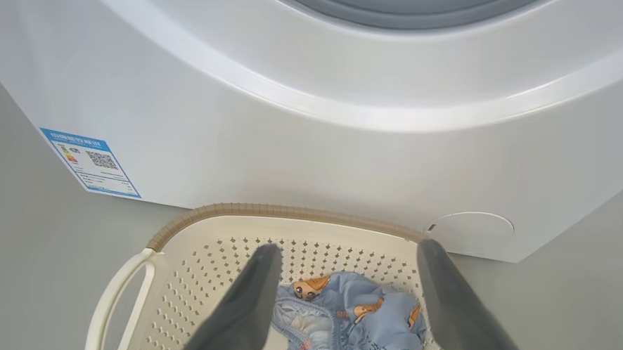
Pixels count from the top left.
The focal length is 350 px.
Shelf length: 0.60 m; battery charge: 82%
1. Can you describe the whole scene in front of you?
I'm looking down at a cream basket with small holes in its sides, and there is light blue fabric with orange-brown cartoon-like patterns inside it. Behind it is a white appliance with a large rounded front and a blue-and-white label with a square code on it. The floor around them is plain grey.
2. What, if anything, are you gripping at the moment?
I don't appear to be gripping anything; there is only empty space showing between my fingertips.
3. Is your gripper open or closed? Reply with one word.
Open
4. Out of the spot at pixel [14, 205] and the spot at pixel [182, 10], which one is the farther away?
The spot at pixel [14, 205]
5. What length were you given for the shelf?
0.60 m
